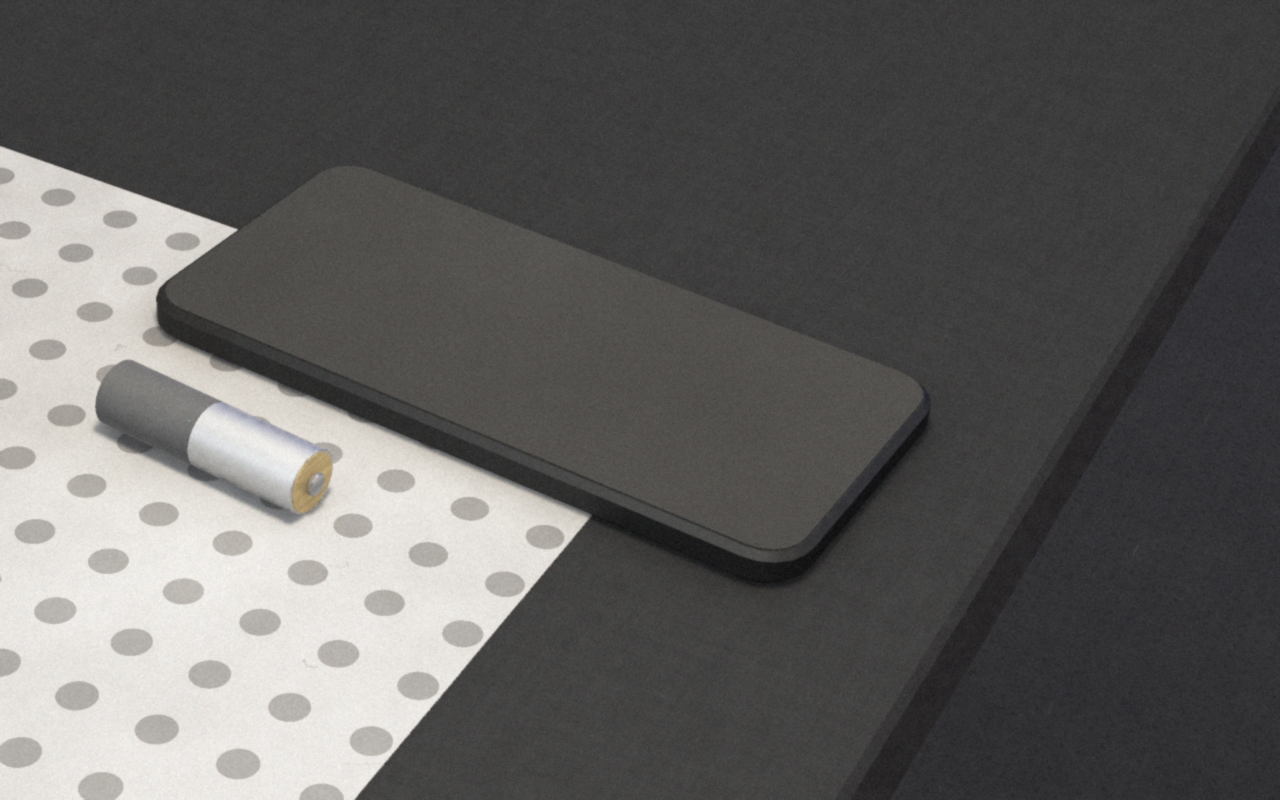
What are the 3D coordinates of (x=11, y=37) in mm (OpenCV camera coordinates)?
(-161, -93, 665)

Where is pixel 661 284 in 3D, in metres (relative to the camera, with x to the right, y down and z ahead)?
(0.005, -0.026, 0.583)

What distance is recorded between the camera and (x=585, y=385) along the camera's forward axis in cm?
54.9

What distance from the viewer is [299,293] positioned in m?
0.567

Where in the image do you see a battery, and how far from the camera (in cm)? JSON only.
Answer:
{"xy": [214, 436], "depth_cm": 51.7}

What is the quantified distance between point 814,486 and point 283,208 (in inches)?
5.83

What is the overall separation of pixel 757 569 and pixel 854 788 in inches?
2.19

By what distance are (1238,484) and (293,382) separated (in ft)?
5.323

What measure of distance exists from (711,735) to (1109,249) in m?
0.207

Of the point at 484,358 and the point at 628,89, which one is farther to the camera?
the point at 628,89

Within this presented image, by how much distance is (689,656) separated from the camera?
19.50 inches

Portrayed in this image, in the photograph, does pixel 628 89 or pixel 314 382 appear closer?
pixel 314 382

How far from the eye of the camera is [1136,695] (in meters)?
1.856

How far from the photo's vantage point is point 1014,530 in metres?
0.539

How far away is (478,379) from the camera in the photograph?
0.547m

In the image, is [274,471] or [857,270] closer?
[274,471]

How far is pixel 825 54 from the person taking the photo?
69.8 cm

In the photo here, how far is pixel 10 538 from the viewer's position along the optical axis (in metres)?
0.505
